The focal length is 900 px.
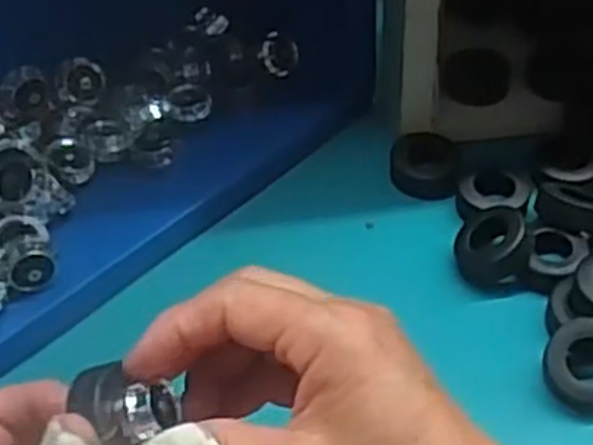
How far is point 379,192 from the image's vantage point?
0.49m

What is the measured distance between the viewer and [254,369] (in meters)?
0.34

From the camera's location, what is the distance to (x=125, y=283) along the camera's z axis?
0.44 meters

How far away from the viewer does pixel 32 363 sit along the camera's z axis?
0.42 metres

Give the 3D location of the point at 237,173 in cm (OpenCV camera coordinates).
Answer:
(-3.1, -2.6, 48.3)

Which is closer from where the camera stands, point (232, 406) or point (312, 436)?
point (312, 436)

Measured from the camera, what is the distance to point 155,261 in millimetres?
446

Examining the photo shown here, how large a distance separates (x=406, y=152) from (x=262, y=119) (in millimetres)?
86

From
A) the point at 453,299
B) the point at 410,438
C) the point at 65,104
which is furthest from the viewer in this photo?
the point at 65,104

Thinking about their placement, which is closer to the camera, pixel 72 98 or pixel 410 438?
pixel 410 438

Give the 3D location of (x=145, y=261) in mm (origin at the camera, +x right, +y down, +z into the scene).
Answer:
(-73, 19, 444)

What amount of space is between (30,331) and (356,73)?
243 millimetres

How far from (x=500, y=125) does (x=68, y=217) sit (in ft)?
0.82

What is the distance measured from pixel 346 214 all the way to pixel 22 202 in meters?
0.16

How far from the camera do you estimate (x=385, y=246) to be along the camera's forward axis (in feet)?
1.51

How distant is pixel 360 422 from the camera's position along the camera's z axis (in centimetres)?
27.6

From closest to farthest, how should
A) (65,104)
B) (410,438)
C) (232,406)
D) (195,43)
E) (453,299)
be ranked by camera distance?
(410,438) < (232,406) < (453,299) < (65,104) < (195,43)

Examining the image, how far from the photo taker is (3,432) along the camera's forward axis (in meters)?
0.32

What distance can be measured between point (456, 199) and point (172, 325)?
8.92 inches

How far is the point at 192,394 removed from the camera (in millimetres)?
327

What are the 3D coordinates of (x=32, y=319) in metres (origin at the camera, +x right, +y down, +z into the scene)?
(-0.118, 0.044, 0.416)

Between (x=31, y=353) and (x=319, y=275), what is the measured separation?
0.14 meters

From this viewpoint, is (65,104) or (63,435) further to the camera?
(65,104)
